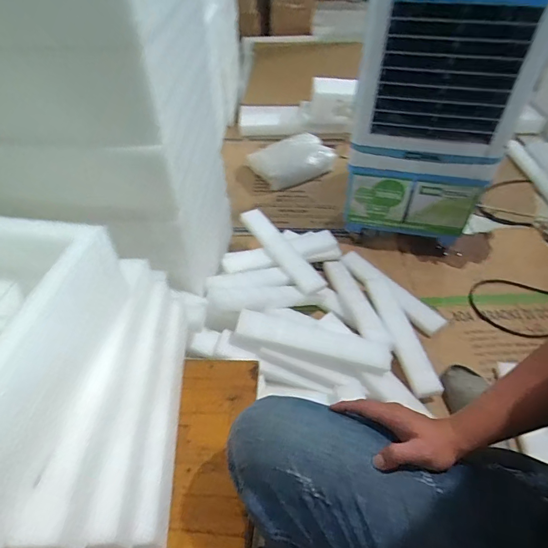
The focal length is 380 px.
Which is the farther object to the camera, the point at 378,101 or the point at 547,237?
the point at 547,237

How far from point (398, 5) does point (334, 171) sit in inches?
40.84

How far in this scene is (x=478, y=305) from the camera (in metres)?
1.306

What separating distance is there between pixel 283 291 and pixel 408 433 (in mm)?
721

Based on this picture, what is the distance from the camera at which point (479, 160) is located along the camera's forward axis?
3.709ft

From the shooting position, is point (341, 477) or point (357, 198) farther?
point (357, 198)

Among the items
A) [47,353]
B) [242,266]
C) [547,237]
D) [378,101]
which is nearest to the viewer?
[47,353]

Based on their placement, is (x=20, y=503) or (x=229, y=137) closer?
(x=20, y=503)

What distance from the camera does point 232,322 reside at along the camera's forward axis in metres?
1.033

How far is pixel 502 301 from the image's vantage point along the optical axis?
1.317 m

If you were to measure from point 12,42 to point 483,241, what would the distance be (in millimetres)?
1587

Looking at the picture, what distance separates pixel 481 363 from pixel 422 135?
72.8 centimetres

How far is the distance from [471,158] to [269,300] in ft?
2.493

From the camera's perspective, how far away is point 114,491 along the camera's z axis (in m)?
0.490

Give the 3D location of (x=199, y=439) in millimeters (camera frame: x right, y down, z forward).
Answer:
(-130, 289, 658)

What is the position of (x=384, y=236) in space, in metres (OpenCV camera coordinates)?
(0.426, -0.145, 1.453)

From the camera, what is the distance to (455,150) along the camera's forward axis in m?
1.172

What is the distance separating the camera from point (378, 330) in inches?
46.78

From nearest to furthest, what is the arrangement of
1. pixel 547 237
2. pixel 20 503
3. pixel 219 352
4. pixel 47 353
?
pixel 20 503
pixel 47 353
pixel 219 352
pixel 547 237

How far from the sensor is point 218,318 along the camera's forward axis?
1034mm

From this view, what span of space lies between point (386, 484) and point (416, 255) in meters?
1.144

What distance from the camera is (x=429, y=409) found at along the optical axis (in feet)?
3.413

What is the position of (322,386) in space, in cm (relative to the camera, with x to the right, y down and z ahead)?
(13.0, 30.4, 102.0)
